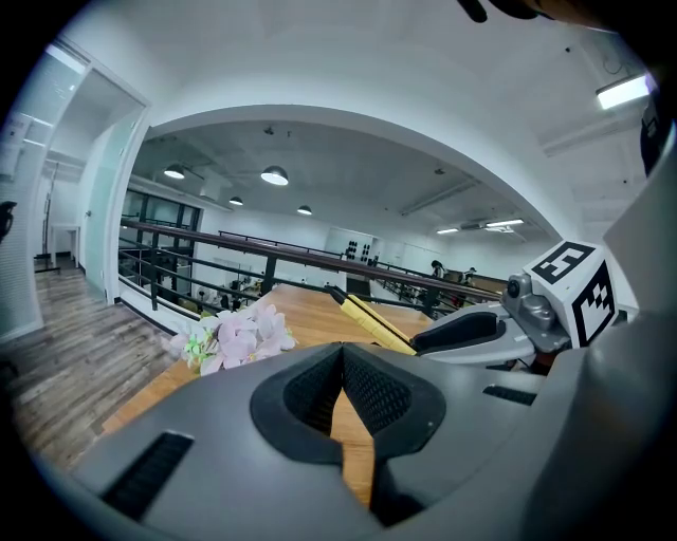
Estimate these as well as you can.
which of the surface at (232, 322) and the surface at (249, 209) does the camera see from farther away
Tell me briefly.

the surface at (249, 209)

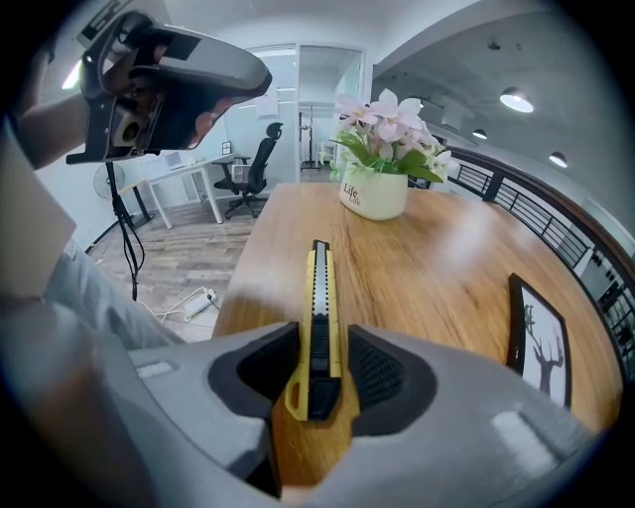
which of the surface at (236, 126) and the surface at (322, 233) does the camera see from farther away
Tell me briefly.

the surface at (236, 126)

